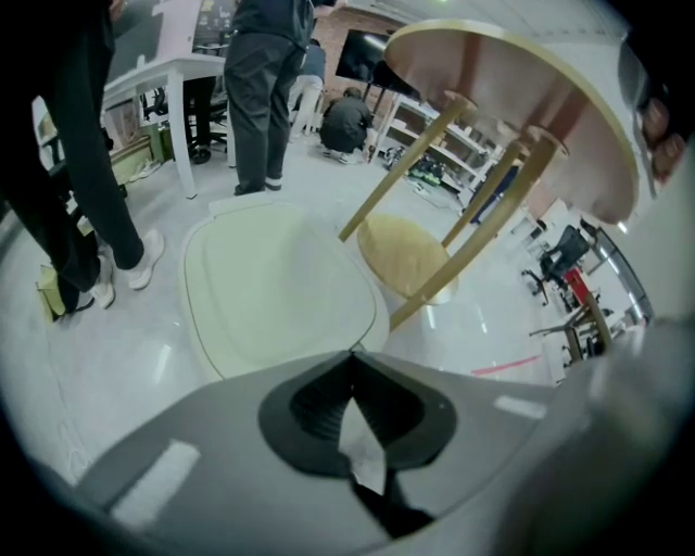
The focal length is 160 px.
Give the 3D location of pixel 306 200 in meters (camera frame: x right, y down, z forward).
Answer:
(-0.272, -0.445, 0.979)

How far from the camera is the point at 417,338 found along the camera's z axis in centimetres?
63.8

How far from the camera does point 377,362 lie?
9.1 centimetres

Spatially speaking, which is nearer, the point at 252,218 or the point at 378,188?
the point at 252,218

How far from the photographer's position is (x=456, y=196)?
2.732 metres

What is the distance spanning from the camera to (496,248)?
72.12 inches

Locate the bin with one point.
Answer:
(278, 285)

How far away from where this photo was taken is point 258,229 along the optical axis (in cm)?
20.5

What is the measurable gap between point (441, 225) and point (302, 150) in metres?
1.734

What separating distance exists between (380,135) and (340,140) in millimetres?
1387

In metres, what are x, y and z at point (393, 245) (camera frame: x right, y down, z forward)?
(0.132, -0.073, 0.480)

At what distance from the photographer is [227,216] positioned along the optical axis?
195 millimetres

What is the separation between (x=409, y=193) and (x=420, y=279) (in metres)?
1.687

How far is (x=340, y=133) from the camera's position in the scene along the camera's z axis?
1.318 metres

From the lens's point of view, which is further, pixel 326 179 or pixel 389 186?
pixel 326 179

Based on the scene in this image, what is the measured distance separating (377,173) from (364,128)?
53.5 cm

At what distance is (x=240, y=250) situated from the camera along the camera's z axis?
0.598ft
